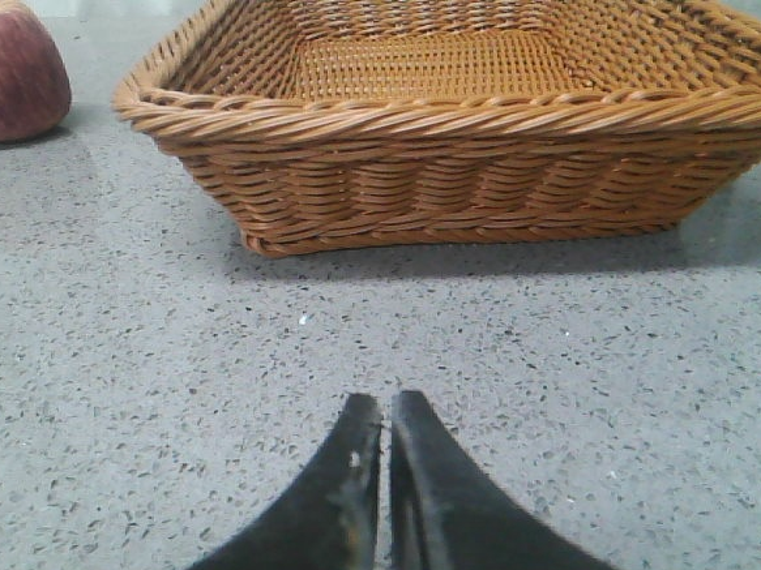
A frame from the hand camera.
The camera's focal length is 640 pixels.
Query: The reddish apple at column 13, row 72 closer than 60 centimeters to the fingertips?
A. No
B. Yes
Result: B. Yes
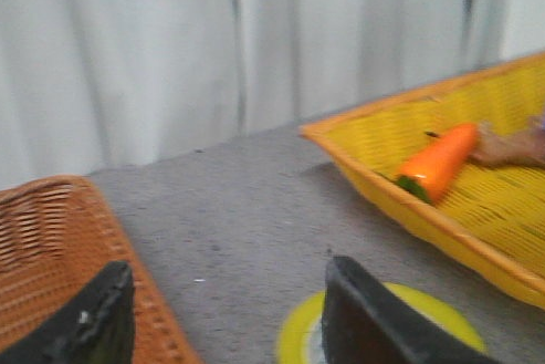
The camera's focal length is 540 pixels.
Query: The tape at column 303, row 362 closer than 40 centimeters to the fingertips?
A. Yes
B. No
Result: A. Yes
